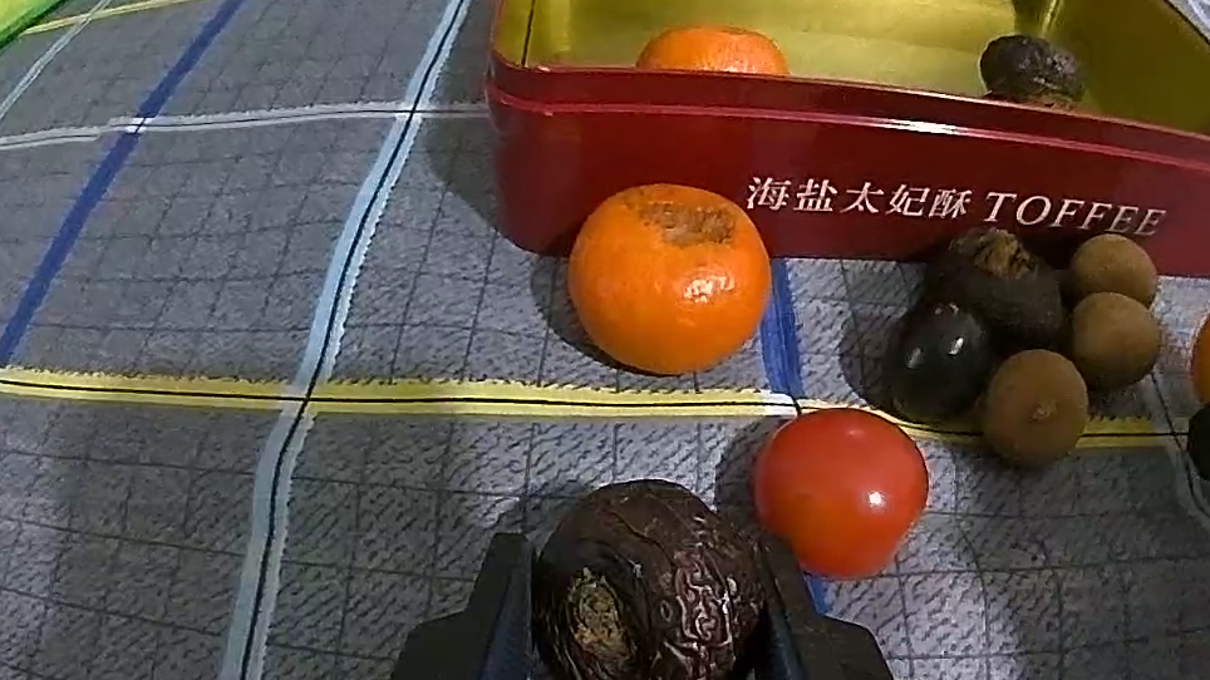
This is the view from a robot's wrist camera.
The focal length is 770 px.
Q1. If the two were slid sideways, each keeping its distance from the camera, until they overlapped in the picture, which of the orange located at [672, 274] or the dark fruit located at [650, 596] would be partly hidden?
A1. The orange.

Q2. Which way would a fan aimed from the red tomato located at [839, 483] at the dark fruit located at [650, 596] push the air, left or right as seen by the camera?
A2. Left.

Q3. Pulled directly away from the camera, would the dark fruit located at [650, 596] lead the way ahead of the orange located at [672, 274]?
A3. No.

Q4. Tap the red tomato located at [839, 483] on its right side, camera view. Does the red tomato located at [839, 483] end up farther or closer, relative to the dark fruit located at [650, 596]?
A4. Closer.

